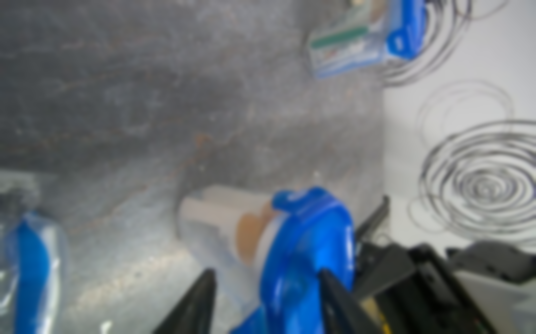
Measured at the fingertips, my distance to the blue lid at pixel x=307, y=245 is 2.5 centimeters.
